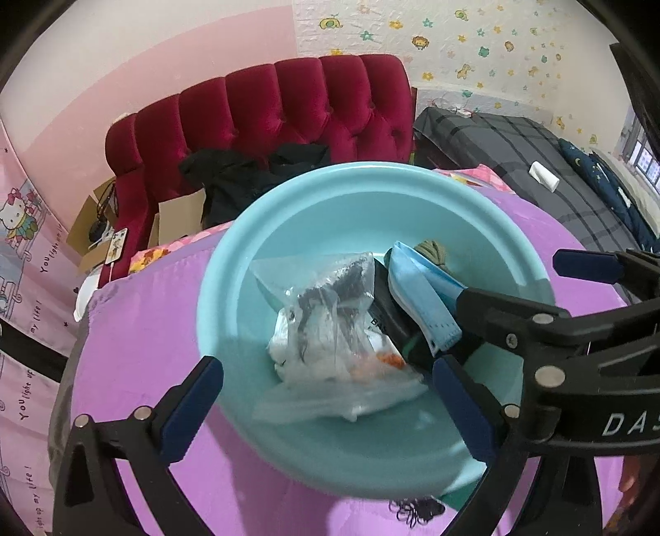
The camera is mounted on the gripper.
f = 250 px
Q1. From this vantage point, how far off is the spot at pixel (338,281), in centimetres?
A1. 20.7 cm

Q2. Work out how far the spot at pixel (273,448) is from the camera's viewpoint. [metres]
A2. 0.110 m

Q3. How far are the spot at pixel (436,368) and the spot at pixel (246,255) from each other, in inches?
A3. 6.4 in

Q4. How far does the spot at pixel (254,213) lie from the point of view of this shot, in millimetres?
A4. 203 mm

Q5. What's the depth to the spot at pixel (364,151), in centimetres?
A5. 94.1 cm

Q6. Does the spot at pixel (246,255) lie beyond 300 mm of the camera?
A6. no

